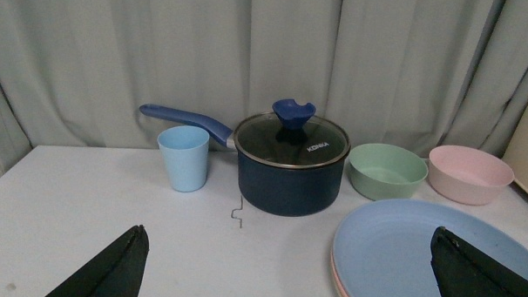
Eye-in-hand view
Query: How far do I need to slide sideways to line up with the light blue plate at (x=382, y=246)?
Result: right by 15.7 cm
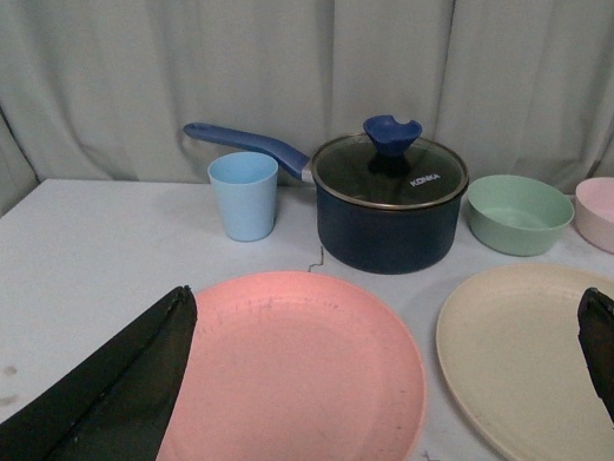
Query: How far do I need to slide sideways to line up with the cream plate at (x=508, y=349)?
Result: right by 14.3 cm
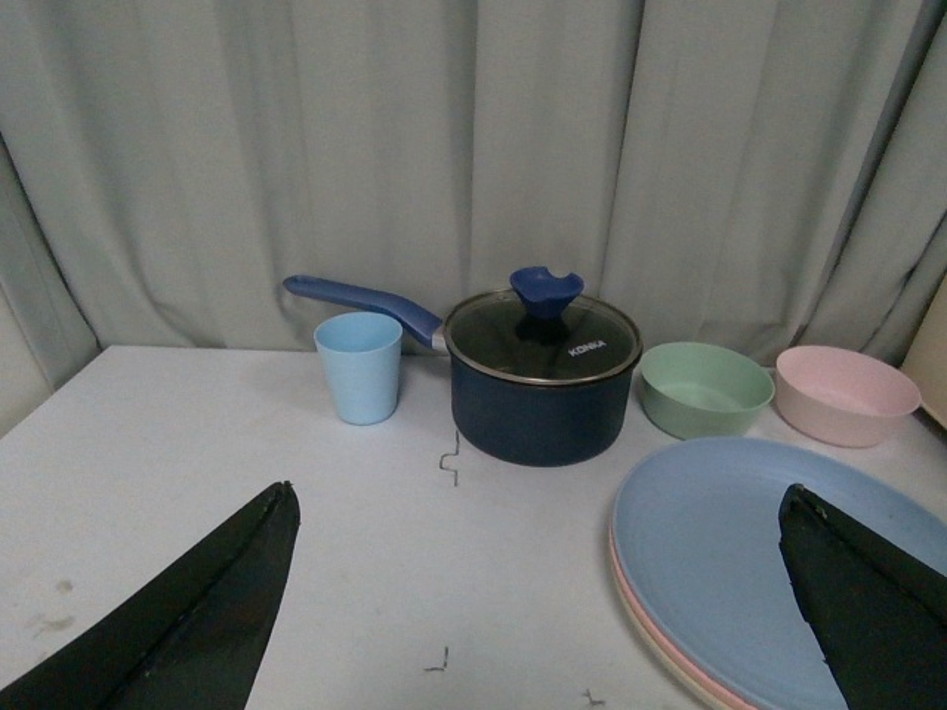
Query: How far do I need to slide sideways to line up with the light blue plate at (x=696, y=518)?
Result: right by 15.6 cm
